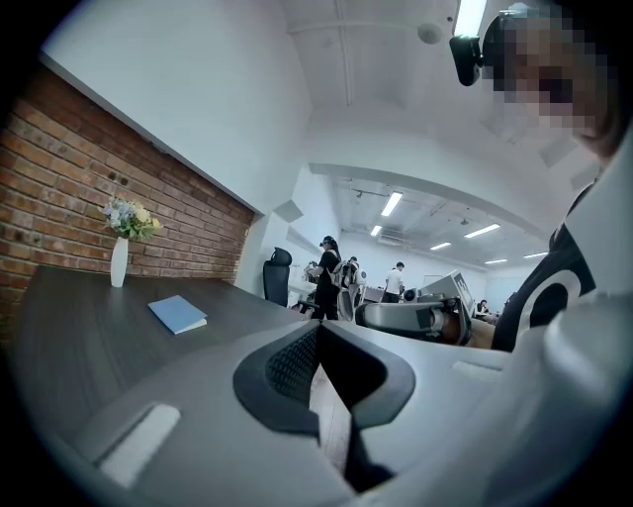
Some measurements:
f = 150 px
### What's the range from the camera to the spot at (444, 209)?
1: 2.8 m
2: 4.7 m
1

### Of the spot at (257, 267) and the spot at (373, 288), which is a longer way from the camera?
1: the spot at (257, 267)
2: the spot at (373, 288)
2

### Which is closer: the spot at (443, 150), the spot at (220, 174)?
1: the spot at (443, 150)
2: the spot at (220, 174)
2

### Give me the range from the camera to the spot at (388, 246).
1: 2.3 m
2: 4.8 m
3: 20.4 m
4: 9.9 m
2

